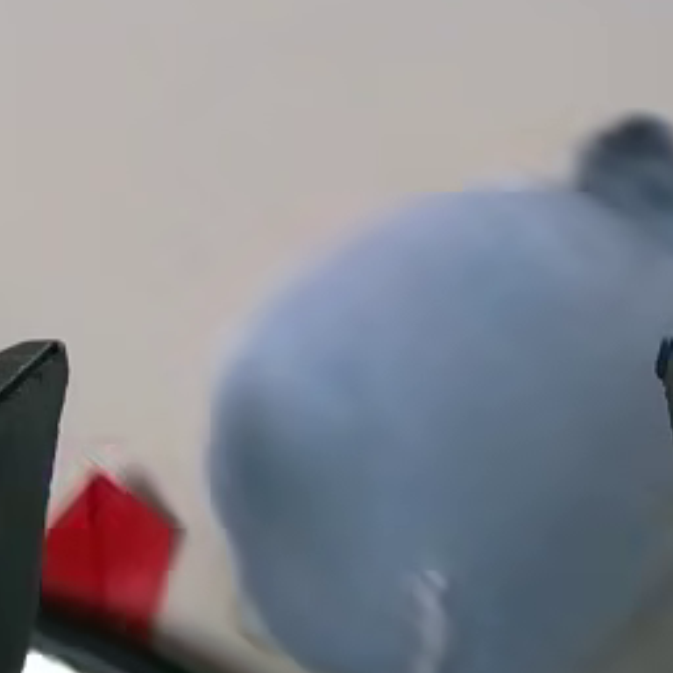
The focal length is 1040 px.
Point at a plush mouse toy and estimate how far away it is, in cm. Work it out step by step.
Pixel: (466, 453)
Edge pixels: (359, 234), (672, 582)
Apparent size = √((672 - 359)² + (582 - 234)²) = 468 px
Real size ≈ 8.6 cm
Distance from the camera = focal length · real size / apparent size = 1040 · 8.6 / 468 = 19.1 cm
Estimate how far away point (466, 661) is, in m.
0.178
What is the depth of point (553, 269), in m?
0.199
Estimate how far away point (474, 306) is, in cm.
19.9
